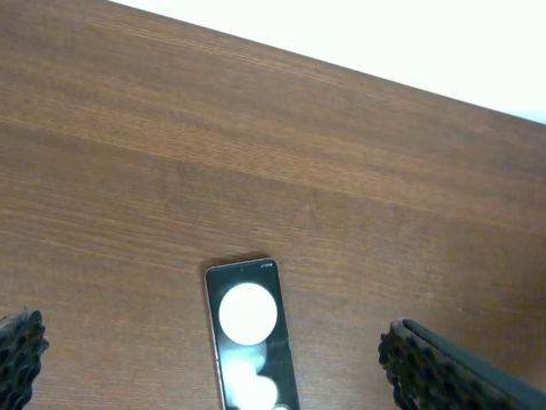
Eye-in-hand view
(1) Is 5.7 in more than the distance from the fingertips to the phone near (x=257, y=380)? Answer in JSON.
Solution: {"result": false}
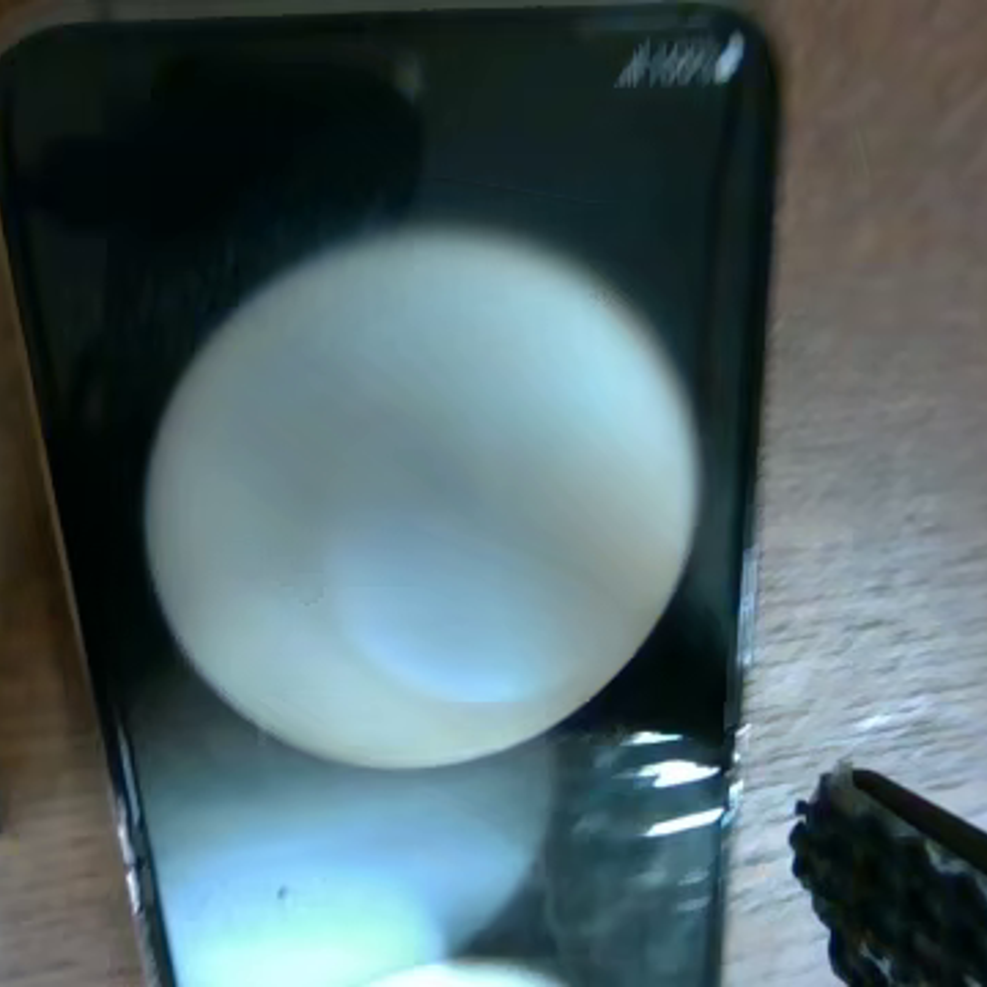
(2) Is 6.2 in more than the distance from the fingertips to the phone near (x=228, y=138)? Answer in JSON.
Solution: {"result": true}
